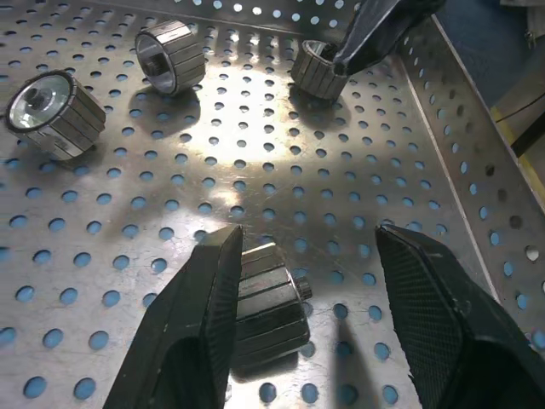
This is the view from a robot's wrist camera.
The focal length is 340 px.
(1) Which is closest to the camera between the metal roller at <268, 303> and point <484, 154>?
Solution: The metal roller at <268, 303>
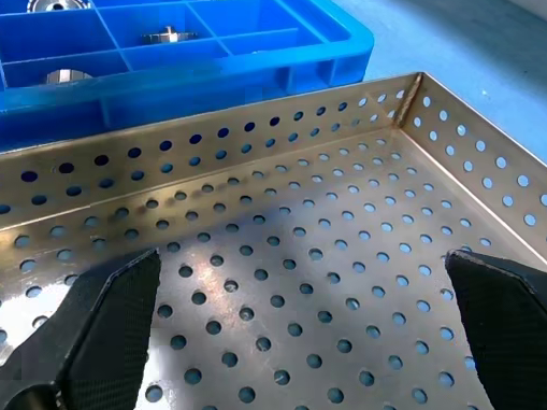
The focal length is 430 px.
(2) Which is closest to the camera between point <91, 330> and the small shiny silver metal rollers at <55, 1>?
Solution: Point <91, 330>
